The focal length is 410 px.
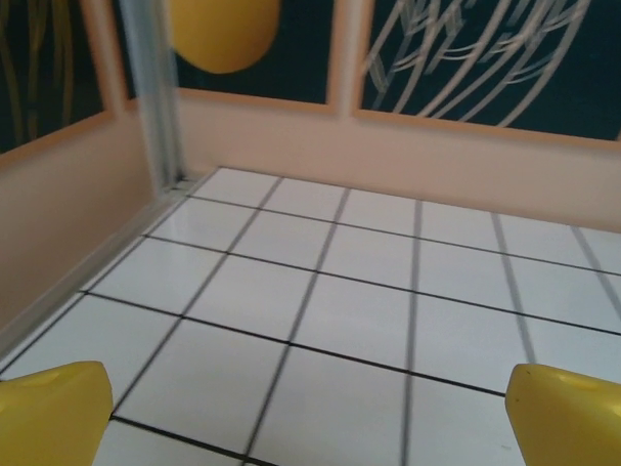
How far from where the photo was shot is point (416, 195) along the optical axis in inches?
22.40

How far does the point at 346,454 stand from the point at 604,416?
22.8 cm

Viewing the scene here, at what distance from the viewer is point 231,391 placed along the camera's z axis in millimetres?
297

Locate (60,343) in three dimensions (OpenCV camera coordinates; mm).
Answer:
(-203, 90, 322)

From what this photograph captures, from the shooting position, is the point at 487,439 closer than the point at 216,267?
Yes

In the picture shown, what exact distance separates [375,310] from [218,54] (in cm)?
38.8

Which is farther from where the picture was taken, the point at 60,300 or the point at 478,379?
the point at 60,300

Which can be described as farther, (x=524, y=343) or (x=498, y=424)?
(x=524, y=343)

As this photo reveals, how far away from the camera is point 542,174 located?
0.517 metres

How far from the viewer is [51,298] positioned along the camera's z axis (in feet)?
1.225

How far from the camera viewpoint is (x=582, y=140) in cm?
48.6

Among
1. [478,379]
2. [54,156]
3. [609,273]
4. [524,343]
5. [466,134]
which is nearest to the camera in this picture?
[478,379]

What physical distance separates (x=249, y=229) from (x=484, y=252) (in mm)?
274

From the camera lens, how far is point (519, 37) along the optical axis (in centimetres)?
44.7

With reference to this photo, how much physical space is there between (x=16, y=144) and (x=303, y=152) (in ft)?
1.101

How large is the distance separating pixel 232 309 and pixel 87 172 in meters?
0.254

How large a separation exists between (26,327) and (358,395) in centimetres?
28.4

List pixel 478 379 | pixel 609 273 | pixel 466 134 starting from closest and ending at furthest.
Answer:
pixel 478 379 < pixel 609 273 < pixel 466 134

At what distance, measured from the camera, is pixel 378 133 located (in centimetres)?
53.7

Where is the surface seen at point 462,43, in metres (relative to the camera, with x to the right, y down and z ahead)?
(0.173, -0.215, 0.461)

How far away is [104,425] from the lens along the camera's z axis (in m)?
0.092

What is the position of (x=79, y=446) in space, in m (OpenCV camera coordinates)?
(-0.048, 0.044, 0.081)

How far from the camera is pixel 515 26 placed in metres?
0.442
